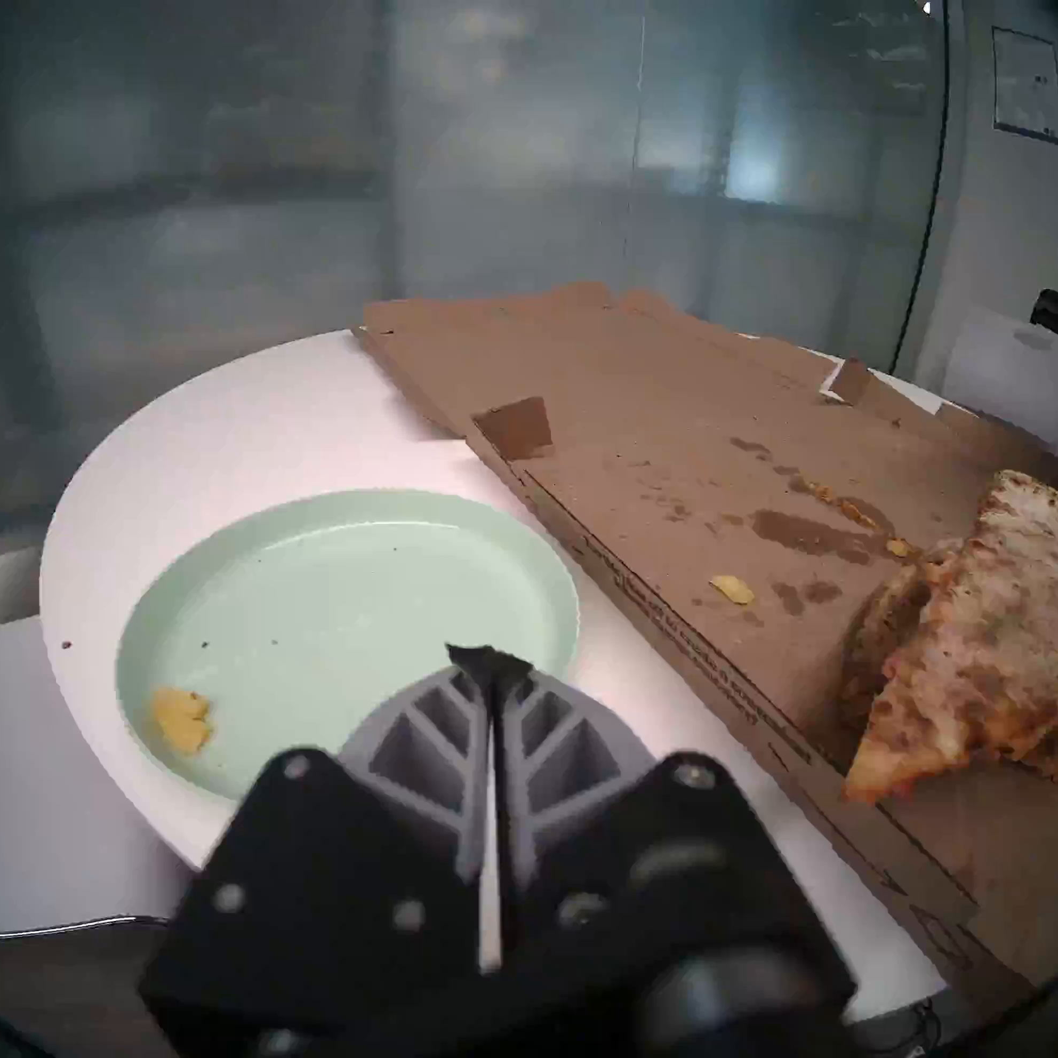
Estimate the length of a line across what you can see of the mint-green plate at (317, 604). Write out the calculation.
Actual size ≈ 18.5 cm
Edges: (121, 704), (546, 541)
Apparent size = √((546 - 121)² + (704 - 541)²) = 455 px
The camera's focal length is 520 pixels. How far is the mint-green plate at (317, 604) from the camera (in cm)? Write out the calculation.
Depth = focal length × actual size / apparent size = 520 × 18.5 / 455 = 21.1 cm
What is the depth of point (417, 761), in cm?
8.7
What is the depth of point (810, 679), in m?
0.20
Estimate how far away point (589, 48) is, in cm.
75.8
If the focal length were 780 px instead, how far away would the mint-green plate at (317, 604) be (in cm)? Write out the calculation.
Depth = focal length × actual size / apparent size = 780 × 18.5 / 455 = 31.7 cm
